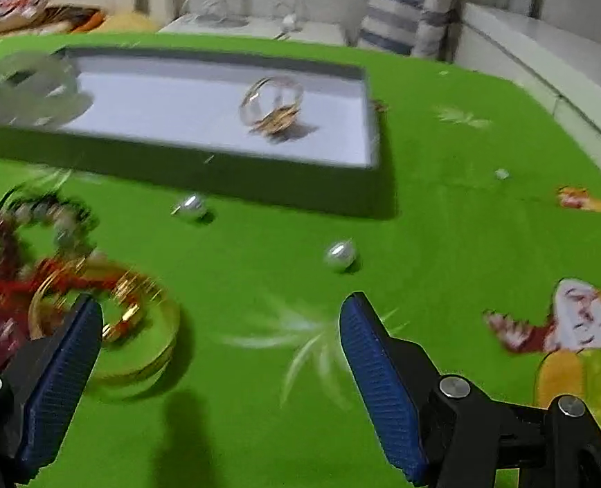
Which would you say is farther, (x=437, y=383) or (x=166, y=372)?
(x=166, y=372)

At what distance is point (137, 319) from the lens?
164mm

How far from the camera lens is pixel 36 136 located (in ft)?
0.715

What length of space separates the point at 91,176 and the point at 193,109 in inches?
4.30

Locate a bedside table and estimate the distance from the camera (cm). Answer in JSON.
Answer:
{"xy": [261, 26], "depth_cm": 108.5}

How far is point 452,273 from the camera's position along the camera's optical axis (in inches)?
8.27

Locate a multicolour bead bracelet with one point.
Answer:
(53, 213)

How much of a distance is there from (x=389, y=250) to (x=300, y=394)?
0.095 metres

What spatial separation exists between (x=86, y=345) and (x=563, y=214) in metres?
0.300

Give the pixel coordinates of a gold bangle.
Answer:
[143,334]

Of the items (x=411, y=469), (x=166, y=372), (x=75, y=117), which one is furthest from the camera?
(x=75, y=117)

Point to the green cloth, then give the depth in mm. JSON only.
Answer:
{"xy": [462, 223], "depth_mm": 243}

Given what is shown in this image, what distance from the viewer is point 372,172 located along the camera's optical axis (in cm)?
21.5

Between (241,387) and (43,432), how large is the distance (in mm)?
93

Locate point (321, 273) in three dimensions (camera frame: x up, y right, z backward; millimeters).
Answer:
(-14, 10, -202)

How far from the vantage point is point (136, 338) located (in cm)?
16.1

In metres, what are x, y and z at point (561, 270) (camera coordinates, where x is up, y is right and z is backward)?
(-0.020, 0.157, -0.220)

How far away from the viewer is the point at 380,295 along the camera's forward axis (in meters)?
0.194

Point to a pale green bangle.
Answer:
(39, 90)

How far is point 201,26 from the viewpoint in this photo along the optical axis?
3.459 ft

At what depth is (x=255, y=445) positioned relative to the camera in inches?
5.38

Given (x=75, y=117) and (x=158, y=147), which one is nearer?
(x=158, y=147)

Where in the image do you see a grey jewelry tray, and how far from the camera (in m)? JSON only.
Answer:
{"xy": [150, 156], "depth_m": 0.220}
